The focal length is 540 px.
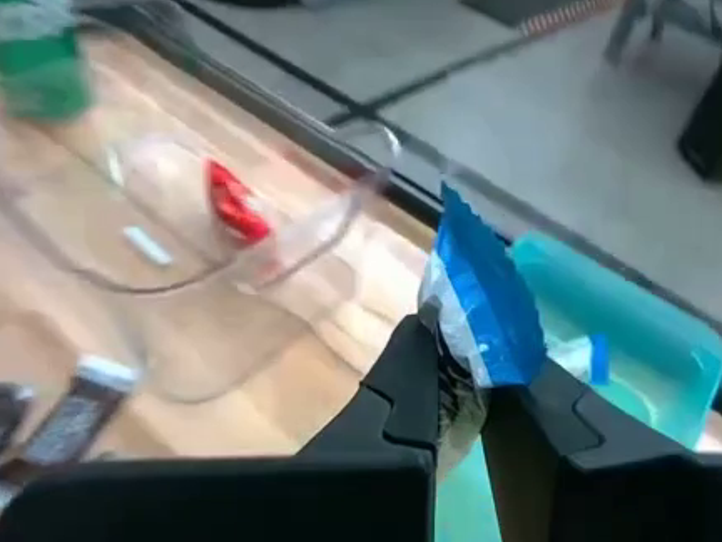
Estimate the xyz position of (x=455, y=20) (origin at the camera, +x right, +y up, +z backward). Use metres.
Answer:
(0.501, 1.319, -2.801)

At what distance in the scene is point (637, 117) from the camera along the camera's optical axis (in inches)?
88.81

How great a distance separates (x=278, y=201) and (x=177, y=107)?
0.15m

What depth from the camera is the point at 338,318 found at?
34.8 cm

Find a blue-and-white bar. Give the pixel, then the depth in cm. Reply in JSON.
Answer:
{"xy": [483, 305], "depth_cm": 8.3}

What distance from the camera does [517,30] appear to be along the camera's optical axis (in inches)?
109.07

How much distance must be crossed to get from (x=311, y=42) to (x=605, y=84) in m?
1.38

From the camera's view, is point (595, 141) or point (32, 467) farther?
point (595, 141)

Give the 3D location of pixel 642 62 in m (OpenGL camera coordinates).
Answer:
(1.447, 1.071, -2.621)

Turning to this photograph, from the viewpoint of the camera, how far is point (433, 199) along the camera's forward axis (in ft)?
1.34

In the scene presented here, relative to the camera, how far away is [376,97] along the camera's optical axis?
7.163 feet

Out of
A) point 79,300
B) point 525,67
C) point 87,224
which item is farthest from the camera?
point 525,67

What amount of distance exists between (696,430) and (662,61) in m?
3.03

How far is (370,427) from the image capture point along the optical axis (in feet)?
0.22

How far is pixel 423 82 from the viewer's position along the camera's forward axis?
2.30 meters

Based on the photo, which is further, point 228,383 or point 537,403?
point 228,383

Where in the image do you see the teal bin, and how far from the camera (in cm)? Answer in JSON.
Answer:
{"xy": [650, 353], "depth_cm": 30.0}

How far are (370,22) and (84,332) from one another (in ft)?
8.85

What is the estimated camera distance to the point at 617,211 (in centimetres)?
180.2
